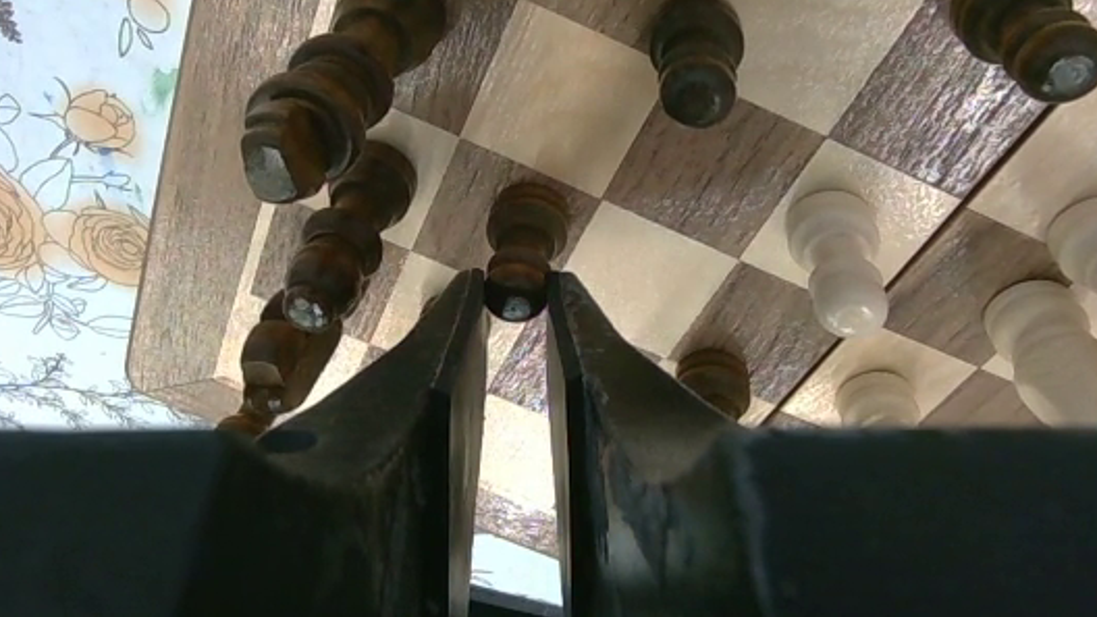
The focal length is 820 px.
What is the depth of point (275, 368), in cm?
14.6
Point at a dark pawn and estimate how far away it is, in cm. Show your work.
Location: (526, 225)
Edge pixels: (490, 247), (556, 256)
Size in the image = √((556 − 490)² + (256 − 247)²) = 67 px
Physical size ≈ 1.3 cm
Depth = focal length × physical size ÷ size in the image = 820 × 1.3 ÷ 67 = 15.9 cm
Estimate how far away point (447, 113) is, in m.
0.154
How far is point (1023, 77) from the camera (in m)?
0.109
